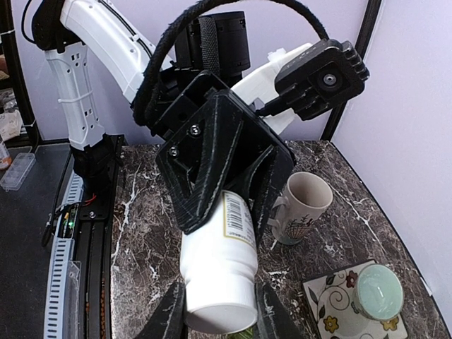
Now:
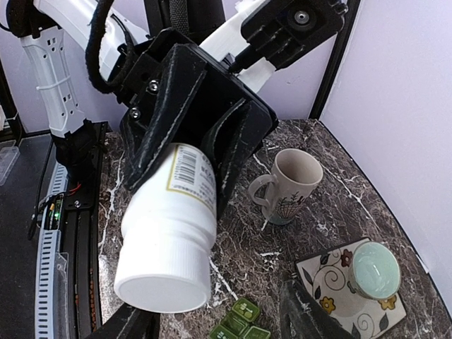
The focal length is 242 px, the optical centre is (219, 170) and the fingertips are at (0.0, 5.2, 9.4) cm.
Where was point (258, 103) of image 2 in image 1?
[283, 148]
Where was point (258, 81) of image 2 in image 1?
[282, 124]
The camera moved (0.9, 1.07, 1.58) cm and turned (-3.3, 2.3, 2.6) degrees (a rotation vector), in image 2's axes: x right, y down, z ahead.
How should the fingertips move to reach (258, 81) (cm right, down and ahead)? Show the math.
In image 1: (282, 124)
Lens distortion: too large to triangulate
Depth by eye ~ 15.8 cm
Right of the camera ~ 2.7 cm
Down from the camera ~ -6.1 cm
Offset = (right, down, depth) - fingertips = (2.7, -6.1, 15.8) - (0.0, 5.2, 9.4) = (2.7, -11.3, 6.4) cm
Is that point where the fingertips would close? no
